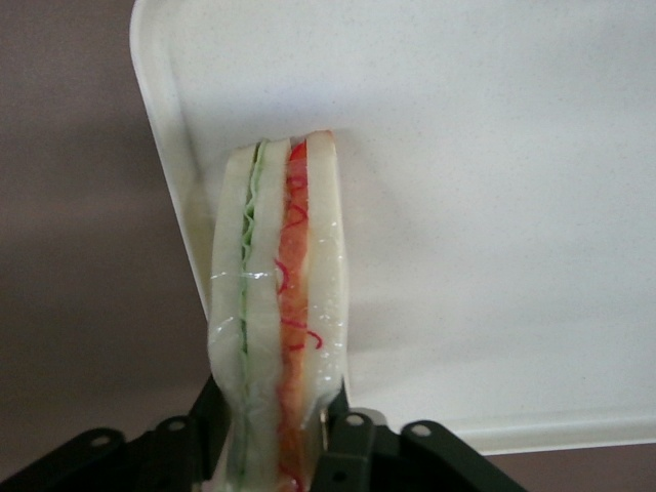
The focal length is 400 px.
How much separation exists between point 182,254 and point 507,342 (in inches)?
7.15

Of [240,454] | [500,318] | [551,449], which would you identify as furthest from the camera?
[551,449]

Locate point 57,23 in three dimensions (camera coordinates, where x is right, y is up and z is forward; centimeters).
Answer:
(-11.1, 9.3, 16.1)

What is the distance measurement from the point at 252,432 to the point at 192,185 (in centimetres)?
11.1

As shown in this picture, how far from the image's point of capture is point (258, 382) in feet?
0.438

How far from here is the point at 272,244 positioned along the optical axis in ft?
0.475

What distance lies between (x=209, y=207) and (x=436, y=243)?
11.1 cm

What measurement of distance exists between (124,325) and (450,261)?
180 millimetres

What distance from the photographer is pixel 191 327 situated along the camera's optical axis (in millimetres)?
220

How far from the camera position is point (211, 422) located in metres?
0.134

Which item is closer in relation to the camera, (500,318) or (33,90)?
(33,90)

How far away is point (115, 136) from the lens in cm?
17.9

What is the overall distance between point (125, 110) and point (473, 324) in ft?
0.658

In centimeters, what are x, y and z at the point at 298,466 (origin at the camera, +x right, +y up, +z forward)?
(-1.1, -7.2, 13.2)

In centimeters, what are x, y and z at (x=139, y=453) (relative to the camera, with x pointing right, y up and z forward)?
(-5.1, -5.4, 10.5)

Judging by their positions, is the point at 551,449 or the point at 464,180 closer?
the point at 464,180

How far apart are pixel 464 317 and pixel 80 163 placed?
0.206m

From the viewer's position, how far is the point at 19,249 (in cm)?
20.2

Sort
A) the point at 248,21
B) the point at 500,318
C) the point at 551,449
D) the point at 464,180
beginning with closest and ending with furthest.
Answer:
1. the point at 248,21
2. the point at 464,180
3. the point at 500,318
4. the point at 551,449

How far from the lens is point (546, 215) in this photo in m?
0.190

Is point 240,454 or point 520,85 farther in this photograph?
point 520,85

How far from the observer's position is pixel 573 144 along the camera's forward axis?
0.580ft

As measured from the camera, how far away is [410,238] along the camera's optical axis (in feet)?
0.639
